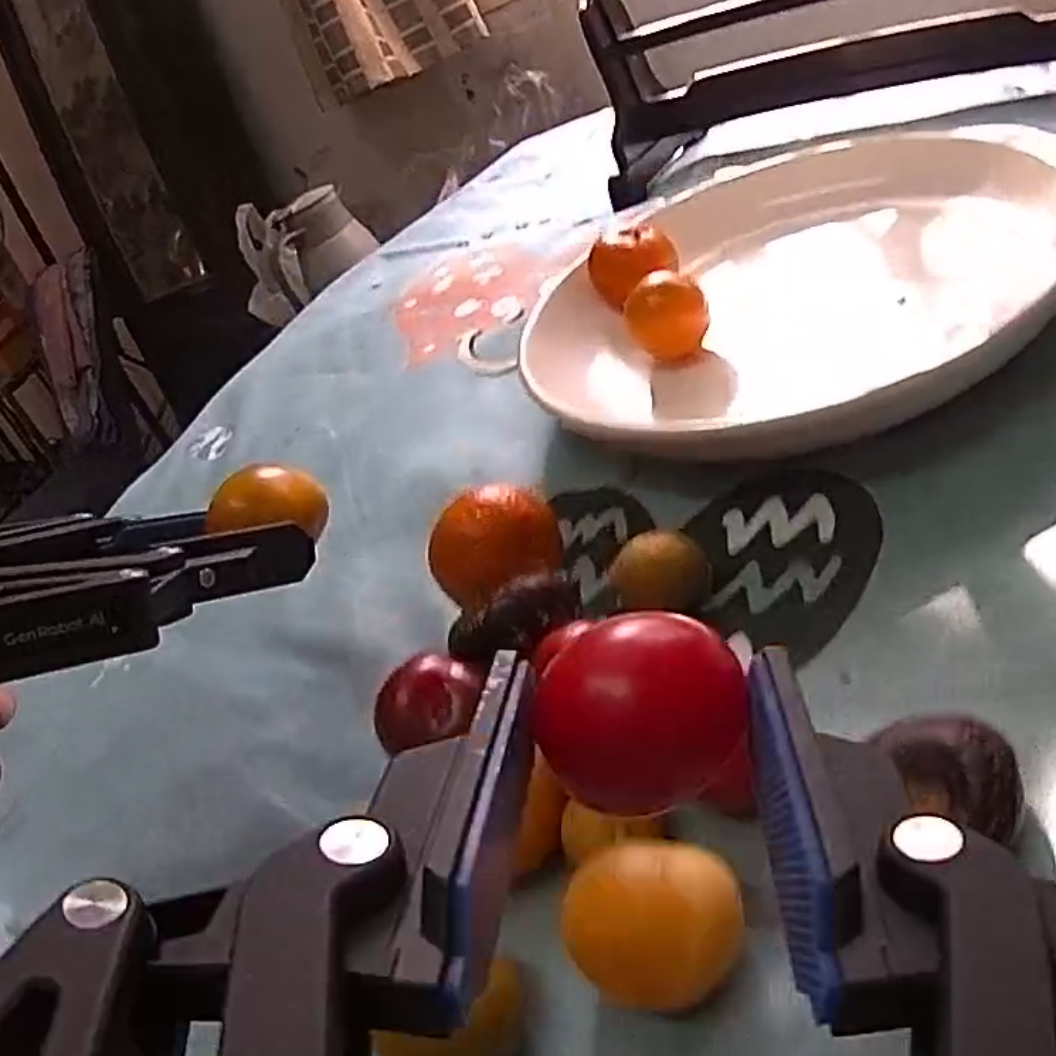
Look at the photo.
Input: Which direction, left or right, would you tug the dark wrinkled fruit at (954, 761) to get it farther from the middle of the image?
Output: Right.
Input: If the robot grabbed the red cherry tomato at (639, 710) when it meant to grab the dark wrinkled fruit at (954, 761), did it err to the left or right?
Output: Left.
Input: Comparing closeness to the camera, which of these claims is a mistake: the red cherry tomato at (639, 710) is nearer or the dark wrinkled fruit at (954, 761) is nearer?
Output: The dark wrinkled fruit is nearer.
